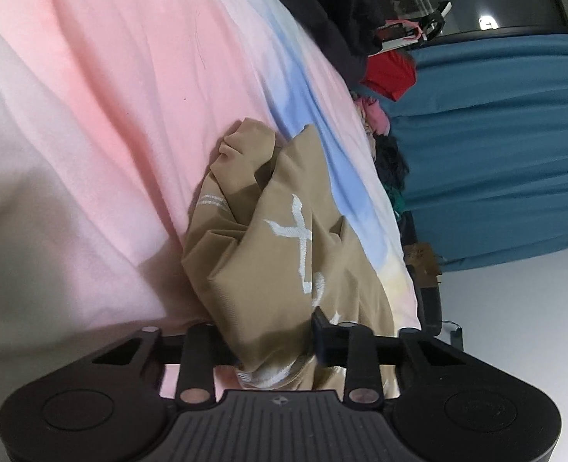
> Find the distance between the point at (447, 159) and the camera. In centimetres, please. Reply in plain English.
Seen from the camera, the point at (447, 159) lies at a depth of 158.2cm.
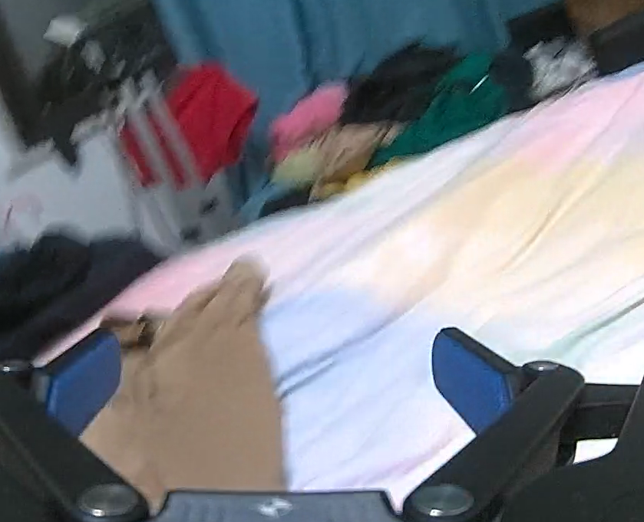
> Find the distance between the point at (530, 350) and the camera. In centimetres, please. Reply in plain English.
Seen from the camera, the point at (530, 350) lies at a depth of 41.2cm.
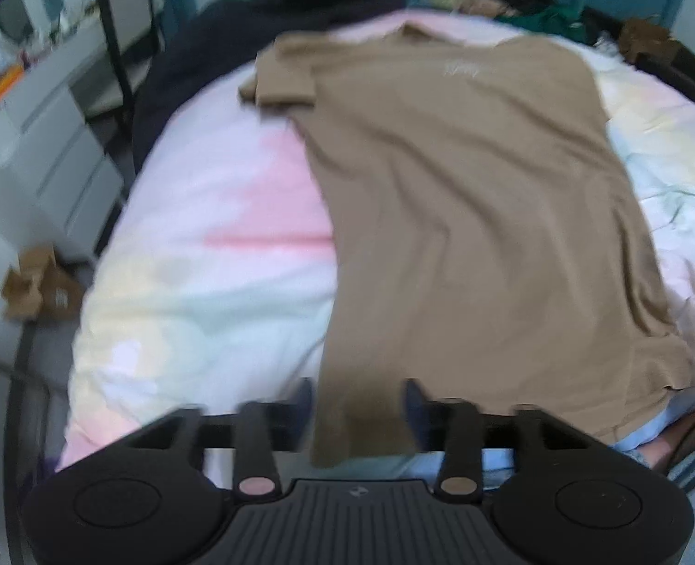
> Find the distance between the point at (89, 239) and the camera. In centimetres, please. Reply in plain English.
Seen from the camera, the point at (89, 239) lies at a depth of 98.7cm.
